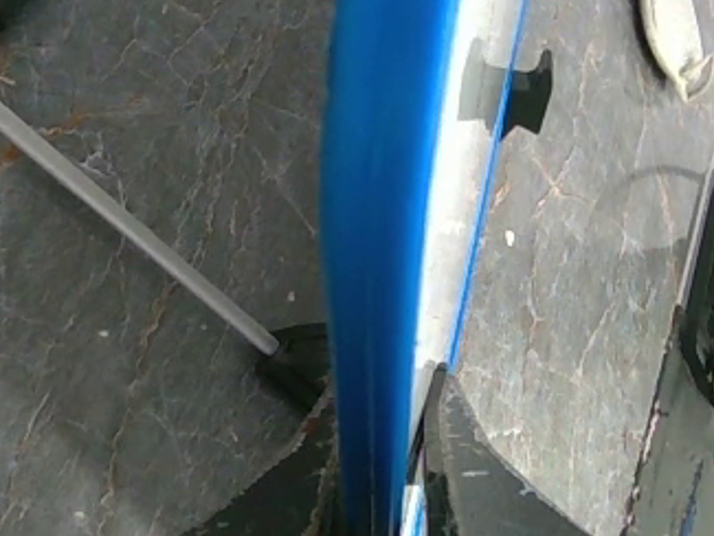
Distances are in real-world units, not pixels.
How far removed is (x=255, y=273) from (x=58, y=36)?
0.252 feet

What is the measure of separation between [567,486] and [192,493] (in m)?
0.201

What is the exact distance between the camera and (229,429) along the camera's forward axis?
8.63 inches

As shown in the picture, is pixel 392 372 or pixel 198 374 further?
pixel 198 374

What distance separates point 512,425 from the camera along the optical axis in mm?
330

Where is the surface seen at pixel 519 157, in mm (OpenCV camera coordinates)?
(71, -48, 372)

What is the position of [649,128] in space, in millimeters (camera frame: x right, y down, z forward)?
(178, -85, 516)

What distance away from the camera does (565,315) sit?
0.381m

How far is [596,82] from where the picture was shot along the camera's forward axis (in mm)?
460

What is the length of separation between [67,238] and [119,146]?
0.093 feet

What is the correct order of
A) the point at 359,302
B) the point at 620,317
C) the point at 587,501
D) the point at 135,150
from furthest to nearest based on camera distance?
1. the point at 620,317
2. the point at 587,501
3. the point at 135,150
4. the point at 359,302

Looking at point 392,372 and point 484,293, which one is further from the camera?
point 484,293

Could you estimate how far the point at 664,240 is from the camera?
0.506 metres

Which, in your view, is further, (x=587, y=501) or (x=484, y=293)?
(x=587, y=501)

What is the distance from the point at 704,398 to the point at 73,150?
0.427 m

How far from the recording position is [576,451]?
36.9cm

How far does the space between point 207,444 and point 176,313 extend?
3.3cm

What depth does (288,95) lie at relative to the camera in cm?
25.8

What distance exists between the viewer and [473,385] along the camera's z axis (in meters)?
0.313

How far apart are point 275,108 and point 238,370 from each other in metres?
0.078

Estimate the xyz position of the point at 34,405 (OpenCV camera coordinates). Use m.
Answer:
(-0.066, 0.028, 0.180)

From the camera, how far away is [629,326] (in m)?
0.439

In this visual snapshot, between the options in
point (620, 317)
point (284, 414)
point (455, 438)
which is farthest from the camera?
point (620, 317)
